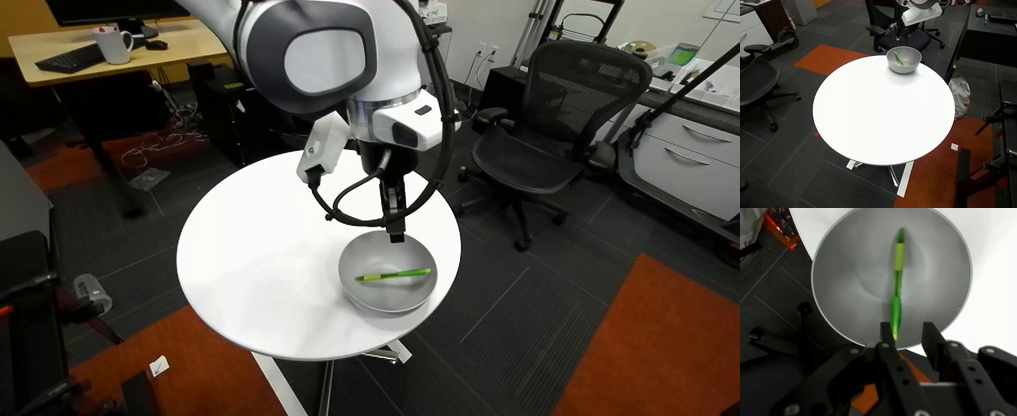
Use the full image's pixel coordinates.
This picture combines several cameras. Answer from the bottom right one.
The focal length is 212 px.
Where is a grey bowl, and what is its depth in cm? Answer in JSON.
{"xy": [851, 274], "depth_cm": 28.2}
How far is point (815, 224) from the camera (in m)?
0.264
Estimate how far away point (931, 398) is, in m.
0.086
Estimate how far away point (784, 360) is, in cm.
88.1
